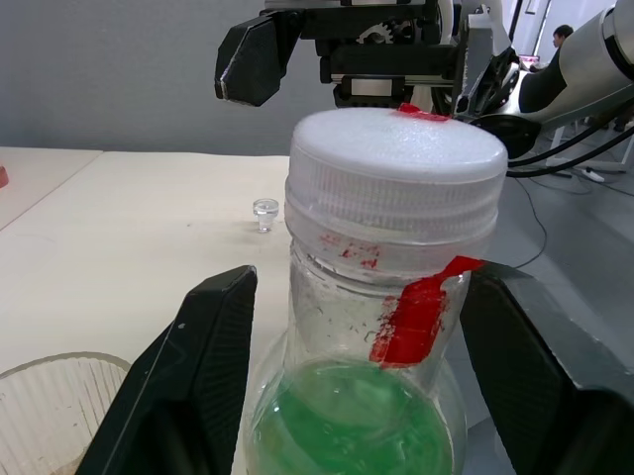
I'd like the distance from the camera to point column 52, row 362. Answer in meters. The depth is 0.151 meters.
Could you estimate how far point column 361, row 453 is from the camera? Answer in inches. Looks like 3.4 inches.
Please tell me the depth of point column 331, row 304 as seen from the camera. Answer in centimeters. 7.2 centimeters, roughly.
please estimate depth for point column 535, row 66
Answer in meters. It's 0.339 meters away.
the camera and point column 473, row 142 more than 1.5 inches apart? Yes.
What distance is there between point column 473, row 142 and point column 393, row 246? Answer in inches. Somewhere around 0.9 inches.
